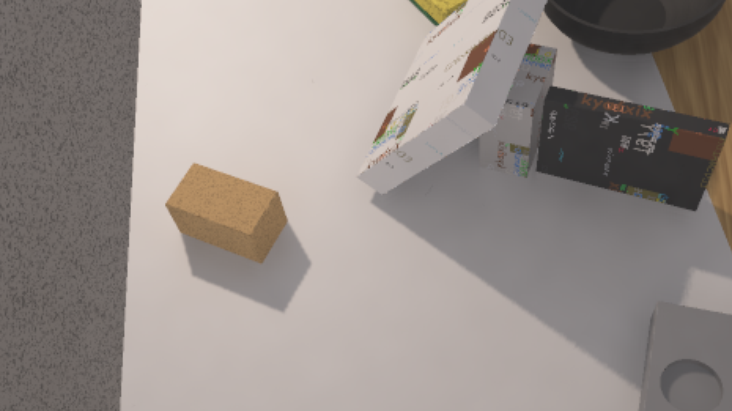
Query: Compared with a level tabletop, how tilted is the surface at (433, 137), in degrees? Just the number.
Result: 90
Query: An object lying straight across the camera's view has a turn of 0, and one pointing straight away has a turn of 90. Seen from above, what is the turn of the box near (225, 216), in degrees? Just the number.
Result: 26
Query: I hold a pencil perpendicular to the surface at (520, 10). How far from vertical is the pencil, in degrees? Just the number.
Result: 38
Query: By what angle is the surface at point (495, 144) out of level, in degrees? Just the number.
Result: 90
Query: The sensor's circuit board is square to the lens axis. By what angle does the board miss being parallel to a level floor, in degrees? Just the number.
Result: 35
